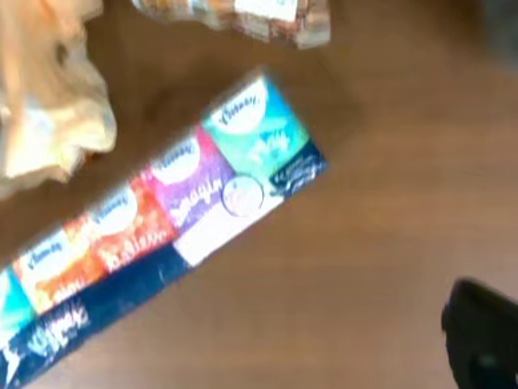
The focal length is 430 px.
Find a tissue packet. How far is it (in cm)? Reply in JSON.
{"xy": [107, 260], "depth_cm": 28.3}
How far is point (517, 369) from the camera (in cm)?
7.3
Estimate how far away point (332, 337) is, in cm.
30.9
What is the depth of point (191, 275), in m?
0.329
